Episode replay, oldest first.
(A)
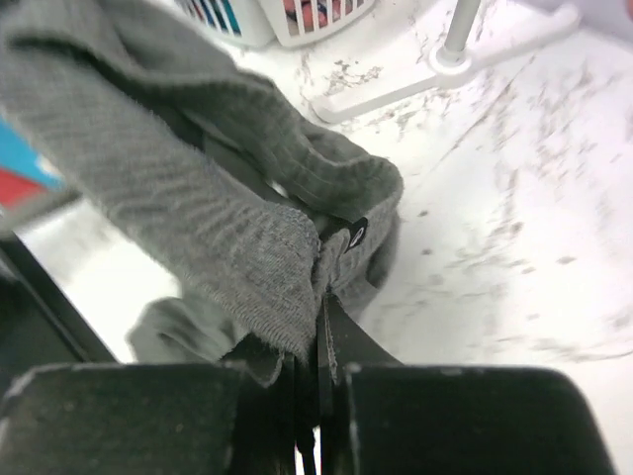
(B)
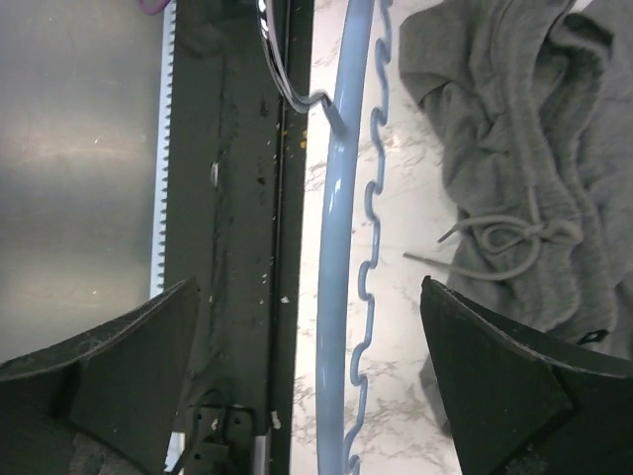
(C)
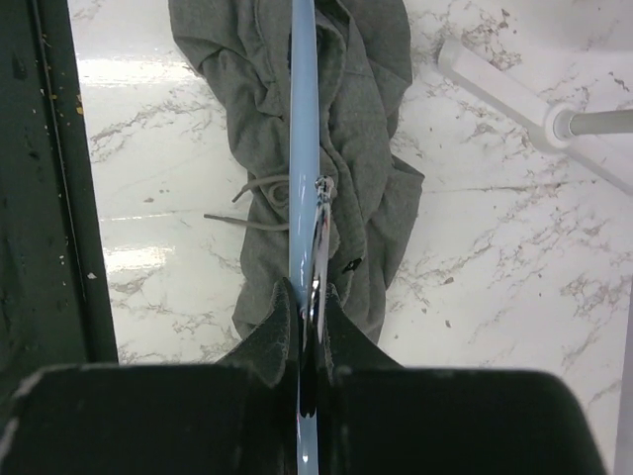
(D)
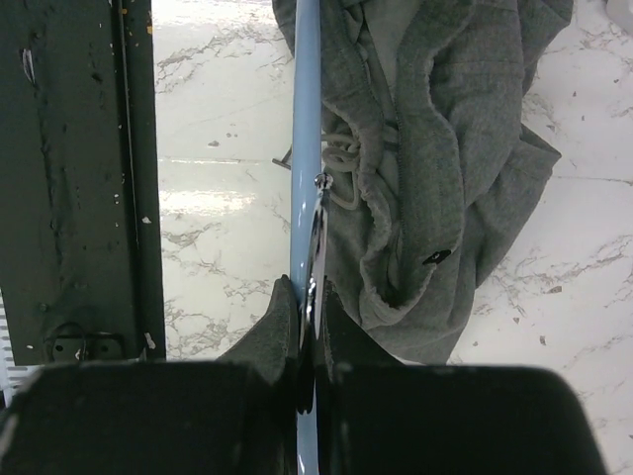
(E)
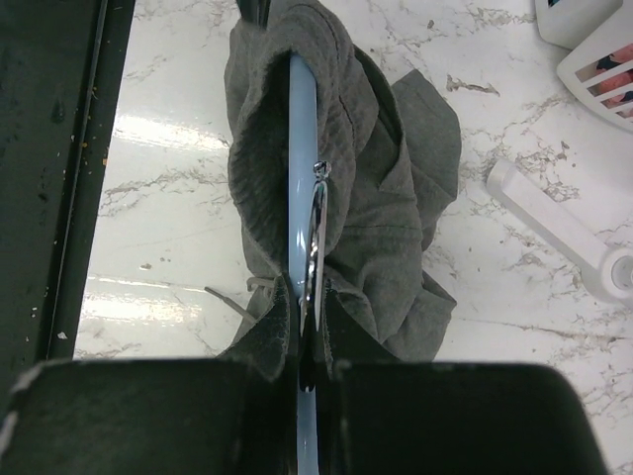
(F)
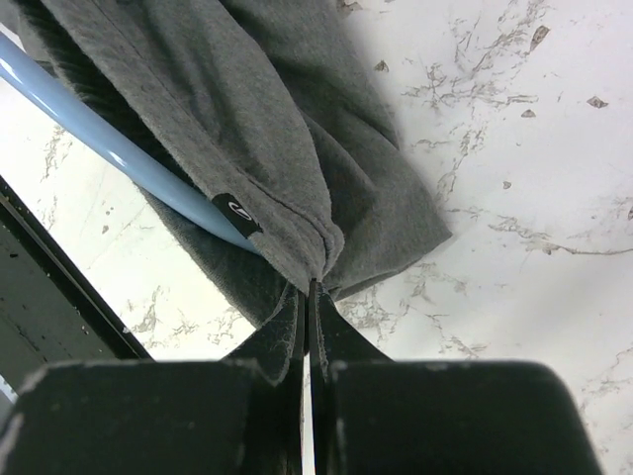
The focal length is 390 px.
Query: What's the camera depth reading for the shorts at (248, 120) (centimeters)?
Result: 18.3 centimeters
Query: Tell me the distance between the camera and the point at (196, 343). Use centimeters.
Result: 32.8 centimeters
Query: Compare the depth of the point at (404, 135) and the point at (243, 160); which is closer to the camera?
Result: the point at (243, 160)
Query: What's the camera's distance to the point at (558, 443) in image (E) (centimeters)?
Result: 3.0 centimeters
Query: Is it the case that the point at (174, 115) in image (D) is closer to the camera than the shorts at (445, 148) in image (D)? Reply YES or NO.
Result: NO
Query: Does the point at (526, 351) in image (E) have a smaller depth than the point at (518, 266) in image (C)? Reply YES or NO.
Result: YES
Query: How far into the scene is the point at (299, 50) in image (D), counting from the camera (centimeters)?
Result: 16.4 centimeters
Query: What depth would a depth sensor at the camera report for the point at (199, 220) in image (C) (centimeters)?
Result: 39.0 centimeters
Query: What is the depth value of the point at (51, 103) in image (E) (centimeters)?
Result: 32.6 centimeters
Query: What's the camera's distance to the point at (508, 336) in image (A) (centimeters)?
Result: 37.0 centimeters
